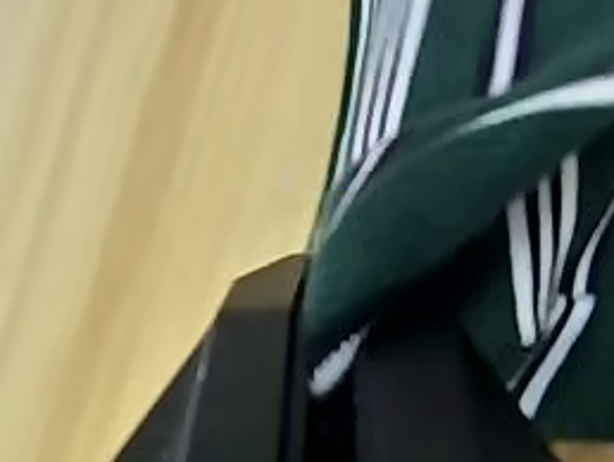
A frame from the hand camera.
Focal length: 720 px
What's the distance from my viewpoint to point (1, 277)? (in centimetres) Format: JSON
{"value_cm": 32.2}
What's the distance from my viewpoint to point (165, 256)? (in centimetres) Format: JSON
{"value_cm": 24.8}
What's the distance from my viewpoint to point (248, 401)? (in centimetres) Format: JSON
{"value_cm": 6.6}
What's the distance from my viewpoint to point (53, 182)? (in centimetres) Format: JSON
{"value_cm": 30.8}
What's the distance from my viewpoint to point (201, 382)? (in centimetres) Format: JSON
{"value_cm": 6.8}
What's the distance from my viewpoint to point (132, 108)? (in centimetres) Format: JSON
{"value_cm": 27.9}
